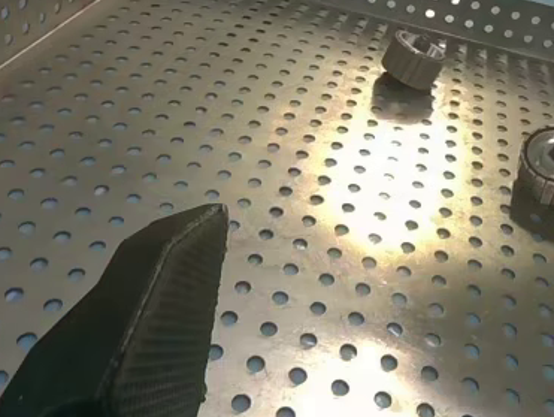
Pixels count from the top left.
Tell me how far into the scene the surface at <64, 70> sits, measured from the camera. Answer in cm. Just the number.
31.4

What is the depth value of the surface at <472, 44> (cm)? Just the number.
40.5

Looking at this photo, what's the depth of the surface at <533, 323> (cm)? Just the number.
22.5

What distance is the surface at <236, 366> from the camera at (cm)? Just the number.
20.2

depth of the surface at <185, 260>
Answer in cm. Just the number.
8.6

